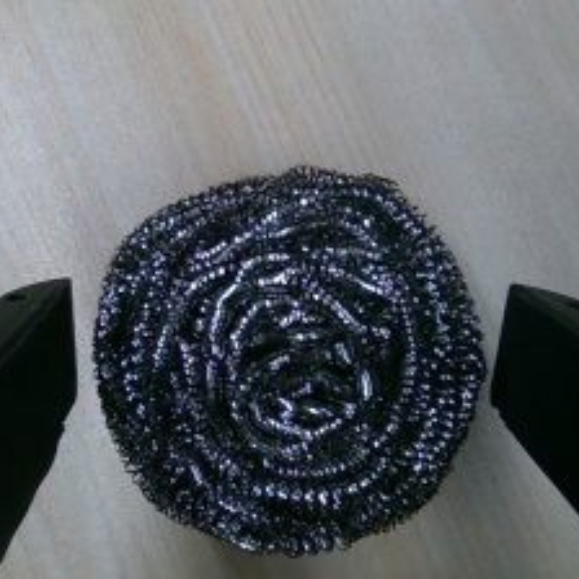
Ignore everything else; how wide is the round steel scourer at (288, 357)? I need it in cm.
~5.6 centimeters.
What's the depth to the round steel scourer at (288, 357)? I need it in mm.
~76 millimeters.
